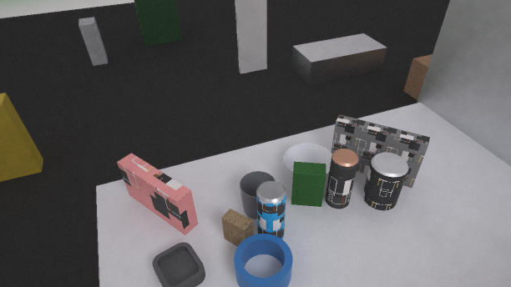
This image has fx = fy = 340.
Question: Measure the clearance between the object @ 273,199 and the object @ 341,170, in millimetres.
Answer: 121mm

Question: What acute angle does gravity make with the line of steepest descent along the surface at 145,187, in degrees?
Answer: 1°

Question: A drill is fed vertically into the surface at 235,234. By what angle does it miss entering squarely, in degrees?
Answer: 90°

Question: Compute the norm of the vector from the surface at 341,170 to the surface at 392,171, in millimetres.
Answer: 104mm

